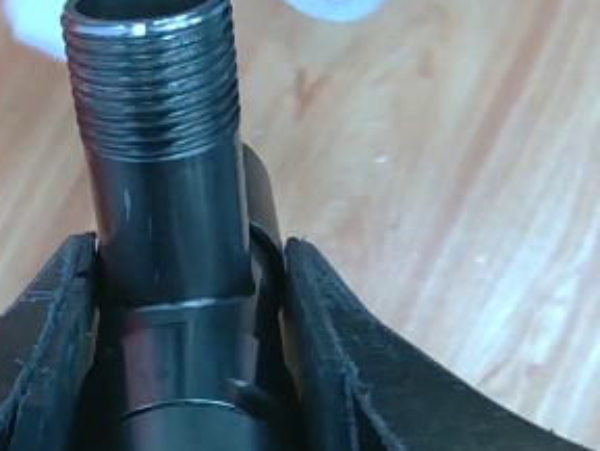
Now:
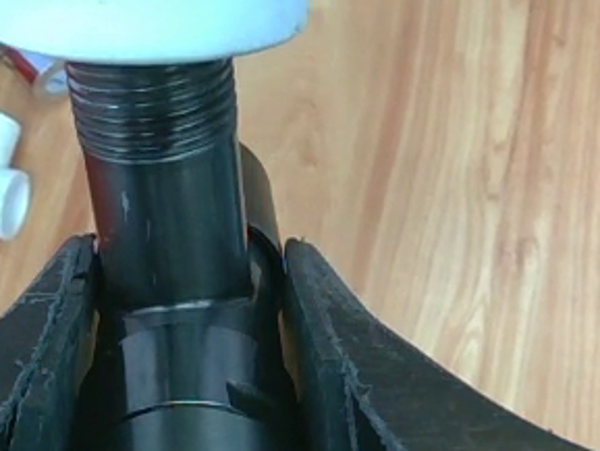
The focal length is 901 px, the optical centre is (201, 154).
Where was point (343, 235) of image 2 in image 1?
[446, 162]
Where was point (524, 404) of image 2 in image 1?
[598, 388]
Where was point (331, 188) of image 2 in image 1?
[443, 108]
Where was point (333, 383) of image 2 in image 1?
on the gripper
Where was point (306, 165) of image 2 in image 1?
[421, 76]
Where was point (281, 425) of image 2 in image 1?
on the gripper
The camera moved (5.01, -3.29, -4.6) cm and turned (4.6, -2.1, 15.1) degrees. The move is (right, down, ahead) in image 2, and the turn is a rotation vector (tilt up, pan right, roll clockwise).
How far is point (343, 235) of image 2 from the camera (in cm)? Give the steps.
In image 1: (446, 162)
Lens distortion: small
Without the rotation = (446, 162) rotated by (-4.6, 2.1, -15.1) degrees = (485, 165)
Parallax in x = 485 − 343 = 142 px
Pixels from centre = 485 − 201 = 284 px
Depth = (focal length × move right − pixels from centre × move ahead) / parallax = (901 × 5.01 − 284 × (-4.6)) / 142 = (4514.01 − (-1306.4)) / 142 = 5820.41 / 142 = 41.0 cm
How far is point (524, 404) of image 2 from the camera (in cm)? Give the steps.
In image 1: (598, 388)
Lens distortion: small
Without the rotation = (598, 388) rotated by (-4.6, 2.1, -15.1) degrees = (705, 350)
Parallax in x = 705 − 524 = 181 px
Pixels from centre = 705 − 201 = 504 px
Depth = (focal length × move right − pixels from centre × move ahead) / parallax = (901 × 5.01 − 504 × (-4.6)) / 181 = (4514.01 − (-2318.4)) / 181 = 6832.41 / 181 = 37.7 cm
